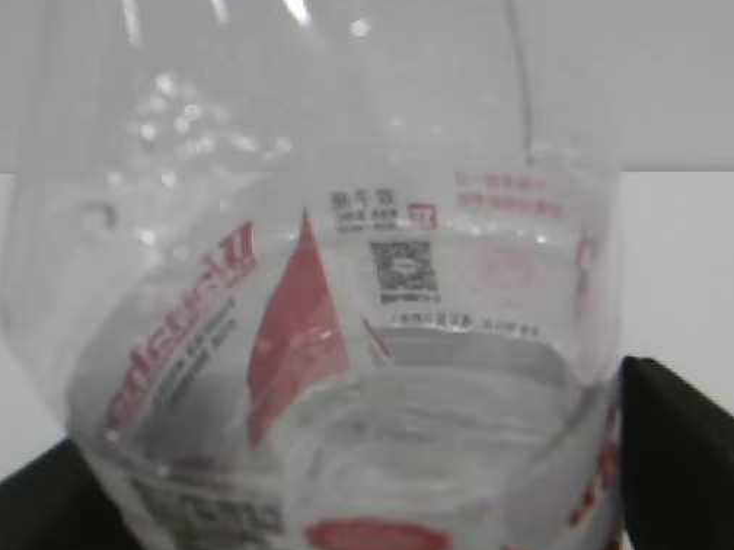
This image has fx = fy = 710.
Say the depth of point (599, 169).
14.2 inches
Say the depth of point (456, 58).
13.7 inches
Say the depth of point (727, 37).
12.5 inches
